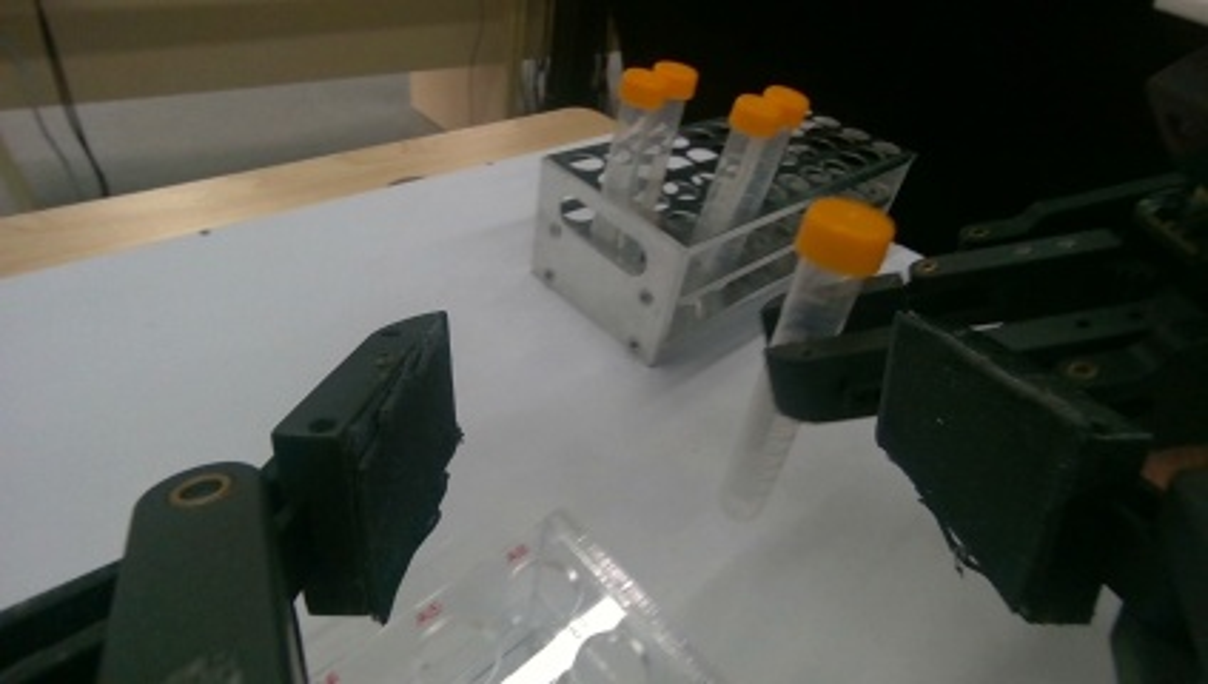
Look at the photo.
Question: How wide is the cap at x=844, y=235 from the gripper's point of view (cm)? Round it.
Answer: 2 centimeters

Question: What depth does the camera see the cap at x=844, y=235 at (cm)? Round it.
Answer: 14 centimeters

